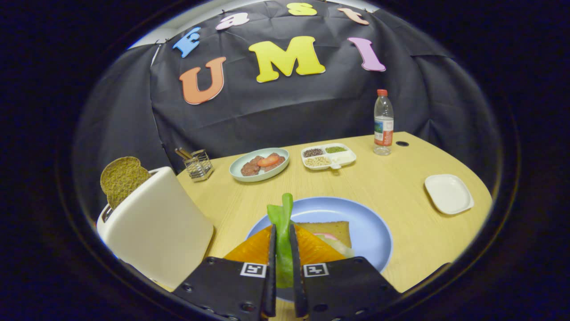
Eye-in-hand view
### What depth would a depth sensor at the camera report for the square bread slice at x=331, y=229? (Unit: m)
0.165

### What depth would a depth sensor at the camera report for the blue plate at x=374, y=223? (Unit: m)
0.165

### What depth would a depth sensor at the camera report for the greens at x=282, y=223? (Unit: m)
0.139

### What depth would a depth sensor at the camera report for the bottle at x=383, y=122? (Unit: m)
0.342

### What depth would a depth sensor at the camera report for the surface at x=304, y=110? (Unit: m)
0.668

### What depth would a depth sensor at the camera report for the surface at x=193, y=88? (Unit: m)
0.576

